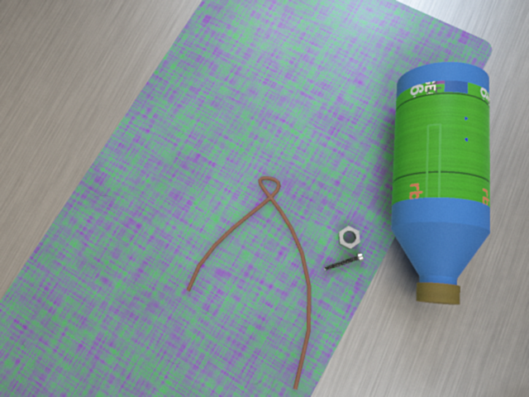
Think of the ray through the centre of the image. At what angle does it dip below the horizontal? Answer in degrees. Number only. 76
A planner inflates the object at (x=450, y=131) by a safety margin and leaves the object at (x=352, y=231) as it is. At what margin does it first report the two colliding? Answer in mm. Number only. 27
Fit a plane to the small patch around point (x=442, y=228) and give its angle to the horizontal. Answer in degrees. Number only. 34
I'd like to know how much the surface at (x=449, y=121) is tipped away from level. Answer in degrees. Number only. 7
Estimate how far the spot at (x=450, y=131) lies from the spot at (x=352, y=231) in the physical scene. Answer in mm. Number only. 108
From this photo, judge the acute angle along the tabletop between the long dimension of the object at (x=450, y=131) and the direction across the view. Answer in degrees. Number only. 84
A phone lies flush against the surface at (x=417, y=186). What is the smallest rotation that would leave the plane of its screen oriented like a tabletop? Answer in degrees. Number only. 42
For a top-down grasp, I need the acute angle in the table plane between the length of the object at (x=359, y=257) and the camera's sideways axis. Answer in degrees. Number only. 18
